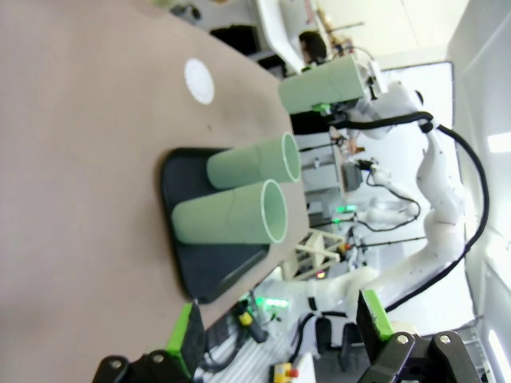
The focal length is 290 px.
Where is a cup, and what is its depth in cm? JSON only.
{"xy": [272, 159], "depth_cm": 46.3}
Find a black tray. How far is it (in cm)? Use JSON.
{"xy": [210, 267], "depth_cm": 50.5}
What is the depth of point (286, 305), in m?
0.939
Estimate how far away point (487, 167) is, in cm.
311.3
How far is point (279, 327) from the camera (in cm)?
96.9
